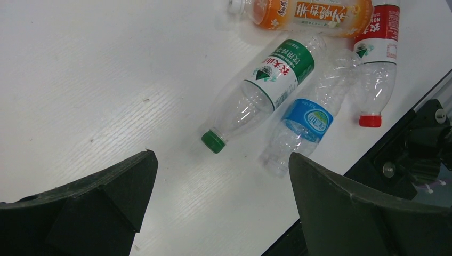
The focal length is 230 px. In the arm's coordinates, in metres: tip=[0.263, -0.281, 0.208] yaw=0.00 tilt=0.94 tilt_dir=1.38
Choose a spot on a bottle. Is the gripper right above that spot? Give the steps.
Bottle: at (263, 90)
Spot straight below the gripper: (193, 144)
Gap right in the image ~ 0.084 m
Gap up in the image ~ 0.072 m
Image right, in the arm's axes = (cos(yaw), sin(yaw)) = (cos(0.00), sin(0.00)) = (1.000, 0.000)
Image up, in the arm's axes = (-sin(yaw), cos(yaw)) = (0.000, 1.000)
Move = gap right * image right + gap up * image up = 0.084 * (1.000, 0.000) + 0.072 * (0.000, 1.000) = (0.084, 0.072) m
New position = tip + move = (0.263, -0.281) + (0.084, 0.072) = (0.347, -0.209) m
Length of the move = sqrt(0.084**2 + 0.072**2) = 0.111 m
Lined up (within 0.02 m)? 0.111 >= 0.02, so no
